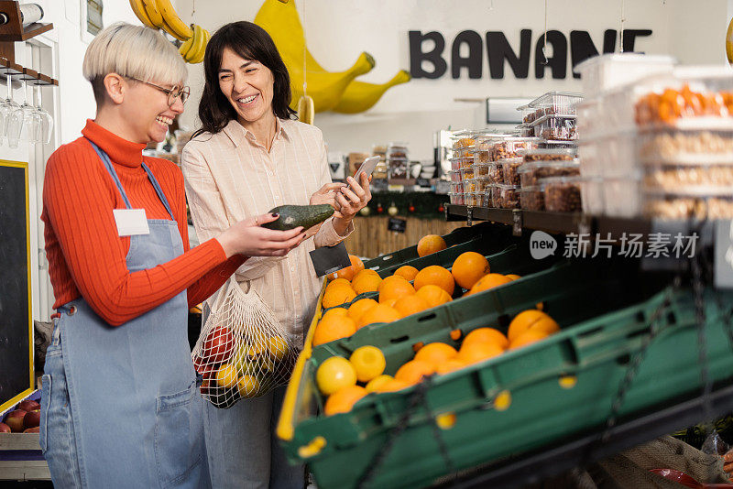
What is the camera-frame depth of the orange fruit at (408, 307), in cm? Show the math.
Opposite edges: (396, 310), (425, 299)
Real size across the line of sight ≈ 7.4 cm
Size in pixels = √((425 − 396)² + (310 − 299)²) = 31 px
Focal length ≈ 610 px
Distance = focal length × real size ÷ size in pixels = 610 × 7.4 ÷ 31 = 145.6 cm
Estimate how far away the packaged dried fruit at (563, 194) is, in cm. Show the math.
Opposite edges: (541, 191), (580, 191)
Real size across the line of sight ≈ 8.1 cm
Size in pixels = 580 − 541 = 39 px
Distance = focal length × real size ÷ size in pixels = 610 × 8.1 ÷ 39 = 126.7 cm
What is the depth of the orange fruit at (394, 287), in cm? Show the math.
Opposite edges: (378, 299), (414, 289)
Real size across the line of sight ≈ 10.0 cm
Size in pixels = √((414 − 378)² + (299 − 289)²) = 37 px
Distance = focal length × real size ÷ size in pixels = 610 × 10.0 ÷ 37 = 164.9 cm
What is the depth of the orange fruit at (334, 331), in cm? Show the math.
Opposite edges: (312, 340), (357, 327)
Real size across the line of sight ≈ 10.7 cm
Size in pixels = √((357 − 312)² + (340 − 327)²) = 47 px
Distance = focal length × real size ÷ size in pixels = 610 × 10.7 ÷ 47 = 138.9 cm
